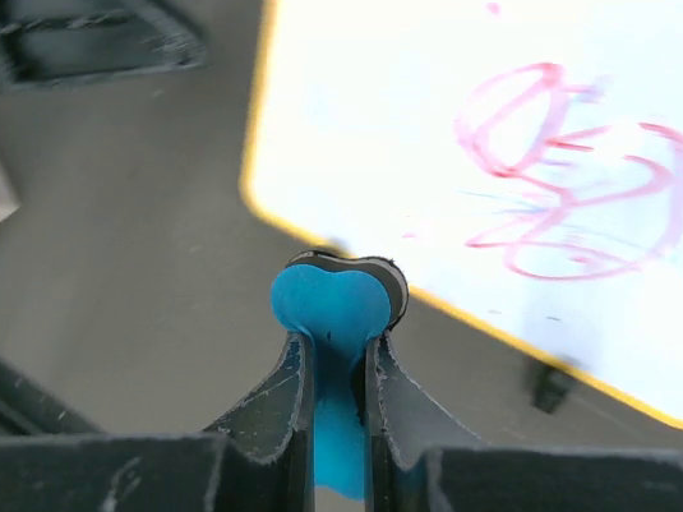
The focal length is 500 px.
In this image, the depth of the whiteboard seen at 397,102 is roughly 0.243 m.
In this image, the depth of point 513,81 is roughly 0.216 m.
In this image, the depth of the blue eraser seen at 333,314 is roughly 0.132 m.
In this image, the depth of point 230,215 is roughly 0.351 m.
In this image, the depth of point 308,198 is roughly 0.293 m.
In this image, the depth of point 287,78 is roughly 0.262 m.
